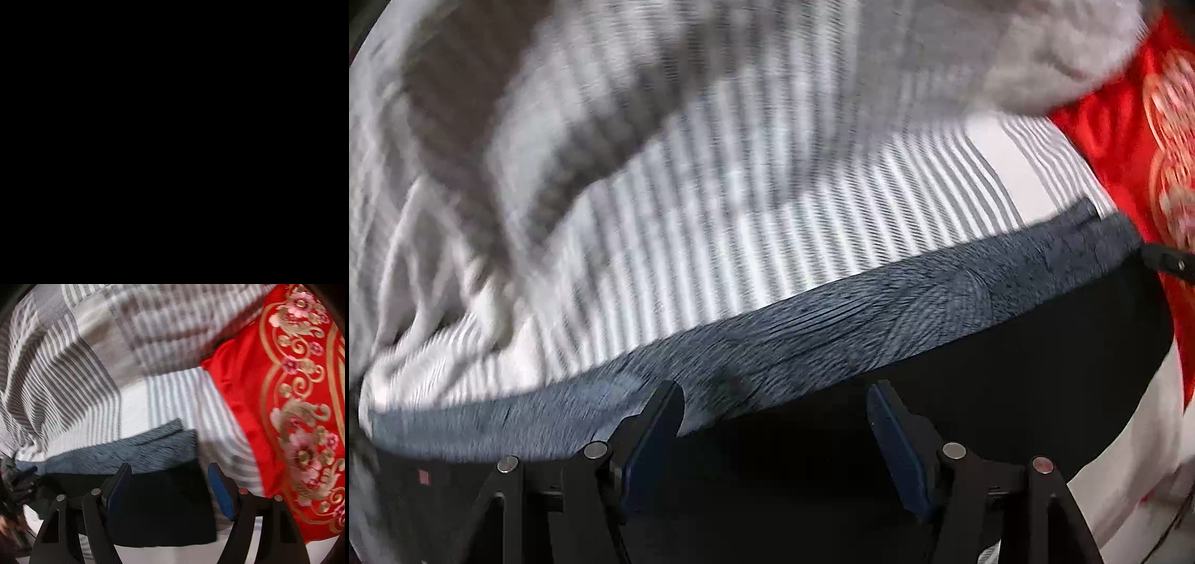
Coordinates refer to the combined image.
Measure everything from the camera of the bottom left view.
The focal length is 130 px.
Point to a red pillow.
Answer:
[280, 413]

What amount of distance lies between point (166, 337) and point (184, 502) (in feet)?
0.67

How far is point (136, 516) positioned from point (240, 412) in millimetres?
190

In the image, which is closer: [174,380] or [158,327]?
[158,327]

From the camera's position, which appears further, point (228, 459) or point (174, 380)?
point (174, 380)

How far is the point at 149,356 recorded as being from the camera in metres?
0.16

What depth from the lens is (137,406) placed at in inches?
8.10

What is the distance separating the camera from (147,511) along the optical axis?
5.57 inches

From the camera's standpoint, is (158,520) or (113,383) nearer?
(158,520)

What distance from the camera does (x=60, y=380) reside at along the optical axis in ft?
0.48

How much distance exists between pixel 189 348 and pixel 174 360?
0.098 feet

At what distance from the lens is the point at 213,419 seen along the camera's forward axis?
167 mm

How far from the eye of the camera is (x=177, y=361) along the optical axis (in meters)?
0.18

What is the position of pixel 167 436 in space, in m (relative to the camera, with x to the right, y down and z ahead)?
(-0.002, 0.007, 0.175)

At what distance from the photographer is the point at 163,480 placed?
152 mm

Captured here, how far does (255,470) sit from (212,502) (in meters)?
0.07

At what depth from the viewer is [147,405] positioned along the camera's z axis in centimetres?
20.2

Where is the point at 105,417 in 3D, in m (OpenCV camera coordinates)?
(-0.111, -0.025, 0.215)
